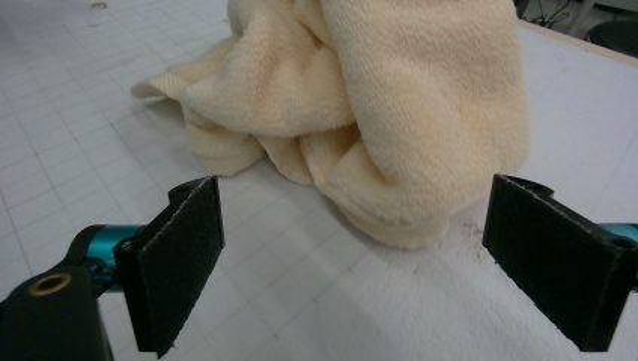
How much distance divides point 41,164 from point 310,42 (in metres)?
0.186

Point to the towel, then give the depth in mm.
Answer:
(376,106), 130 mm

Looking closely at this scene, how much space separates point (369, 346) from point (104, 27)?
1.272 ft

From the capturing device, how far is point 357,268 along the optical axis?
0.162m

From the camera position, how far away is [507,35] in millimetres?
143

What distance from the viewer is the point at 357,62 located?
13.2cm

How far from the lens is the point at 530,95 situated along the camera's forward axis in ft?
0.877

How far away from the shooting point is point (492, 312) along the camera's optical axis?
5.85 inches

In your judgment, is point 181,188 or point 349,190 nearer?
point 181,188

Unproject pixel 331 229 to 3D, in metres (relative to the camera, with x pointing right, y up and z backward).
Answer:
(0.007, -0.027, -0.177)

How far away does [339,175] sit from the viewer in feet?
0.524

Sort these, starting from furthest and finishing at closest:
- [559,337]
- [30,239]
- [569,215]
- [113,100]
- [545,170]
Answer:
[113,100] > [545,170] > [30,239] > [559,337] > [569,215]

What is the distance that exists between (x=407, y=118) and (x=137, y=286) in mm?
105

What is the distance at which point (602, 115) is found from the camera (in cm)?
25.1

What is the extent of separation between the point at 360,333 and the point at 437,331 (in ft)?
0.111

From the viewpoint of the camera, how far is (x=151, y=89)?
0.690 feet

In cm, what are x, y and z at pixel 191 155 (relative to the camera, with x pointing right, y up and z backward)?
(-8.3, 1.6, -21.4)

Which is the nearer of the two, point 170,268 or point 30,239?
point 170,268
